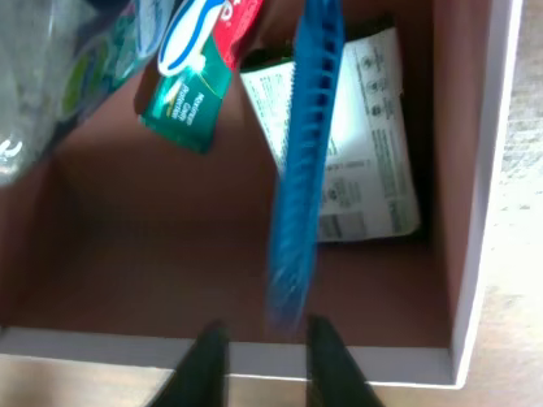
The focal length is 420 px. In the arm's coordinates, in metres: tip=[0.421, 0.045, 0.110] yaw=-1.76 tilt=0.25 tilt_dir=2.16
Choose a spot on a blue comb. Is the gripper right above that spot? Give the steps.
Blue comb: at (318, 43)
Spot straight below the gripper: (276, 248)
Error right in the picture ≈ 0.005 m
Error up in the picture ≈ 0.047 m
Picture right, in the arm's axes = (cos(yaw), sin(yaw)) = (cos(-1.76), sin(-1.76)) = (-0.188, -0.982)
Picture up, in the arm's axes = (-sin(yaw), cos(yaw)) = (0.982, -0.188)
Move = error right × picture right + error up × picture up = 0.005 × (-0.188, -0.982) + 0.047 × (0.982, -0.188) = (0.045, -0.014) m
Goal = tip + move = (0.421, 0.045) + (0.045, -0.014) = (0.466, 0.031) m
Distance to move = √(0.045² + (-0.014)²) = 0.047 m
Lined up (within 0.02 m)? 0.047 ≥ 0.02, so no
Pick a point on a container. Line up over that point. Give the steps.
Container: at (82, 265)
Spot straight below the gripper: (276, 248)
Error right in the picture ≈ -0.108 m
Error up in the picture ≈ -0.077 m
Picture right, in the arm's axes = (cos(yaw), sin(yaw)) = (cos(-1.76), sin(-1.76)) = (-0.188, -0.982)
Picture up, in the arm's axes = (-sin(yaw), cos(yaw)) = (0.982, -0.188)
Move = error right × picture right + error up × picture up = -0.108 × (-0.188, -0.982) + (-0.077) × (0.982, -0.188) = (-0.055, 0.121) m
Goal = tip + move = (0.421, 0.045) + (-0.055, 0.121) = (0.366, 0.166) m
Distance to move = √((-0.055)² + 0.121²) = 0.133 m
Lined up before the move (within 0.02 m)? 0.133 ≥ 0.02, so no
